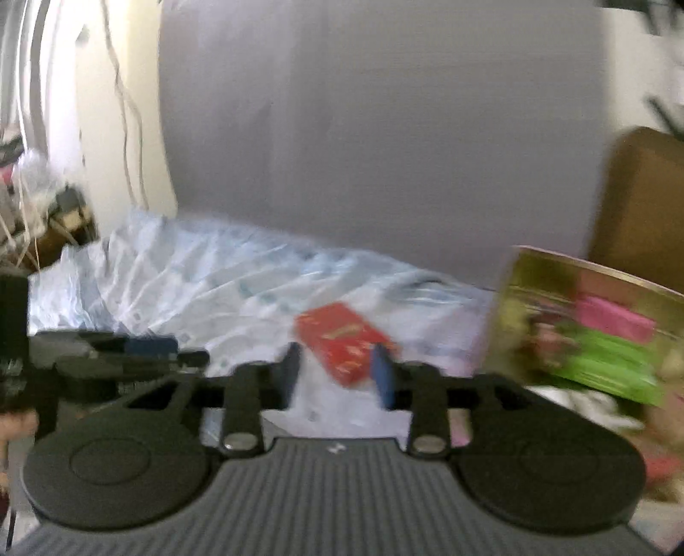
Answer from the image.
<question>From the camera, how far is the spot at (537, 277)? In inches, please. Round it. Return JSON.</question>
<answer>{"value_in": 14}</answer>
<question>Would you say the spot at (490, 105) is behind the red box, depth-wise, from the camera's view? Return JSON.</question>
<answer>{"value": true}</answer>
